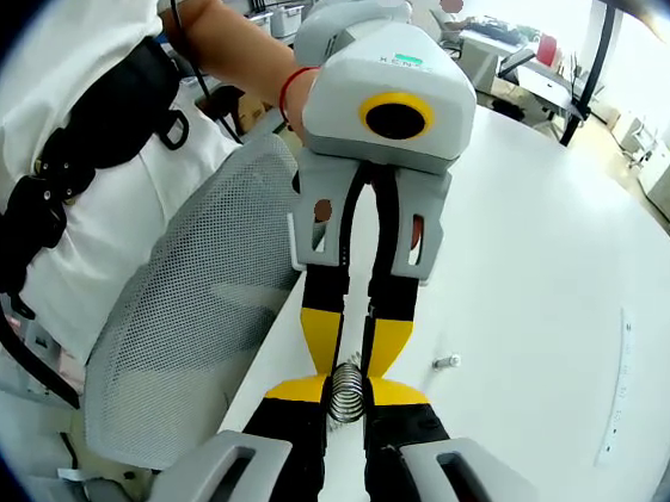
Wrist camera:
the spring at (348,397) distance from lens:
9.5 cm
camera proximity the spot at (478,177) vs the thin metal pin at (447,361):
The thin metal pin at (447,361)
measured depth of the spot at (386,50):
6.4 cm
nearer of the spot at (122,230) and the spot at (454,360):
The spot at (122,230)
